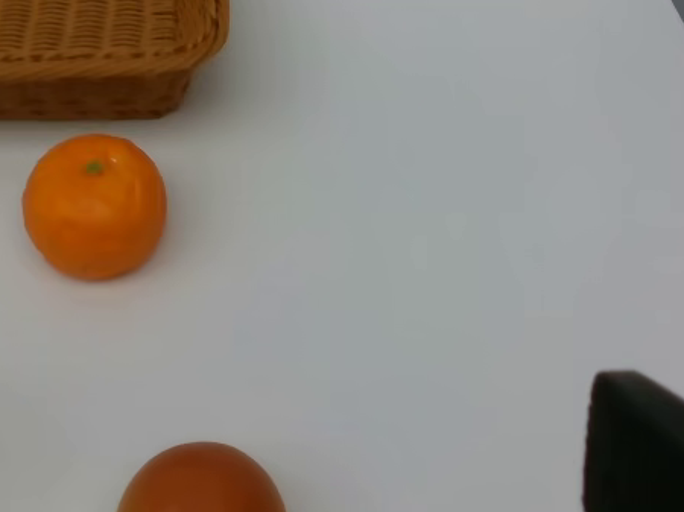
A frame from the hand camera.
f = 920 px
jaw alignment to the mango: 1 cm to the left, then 15 cm down.
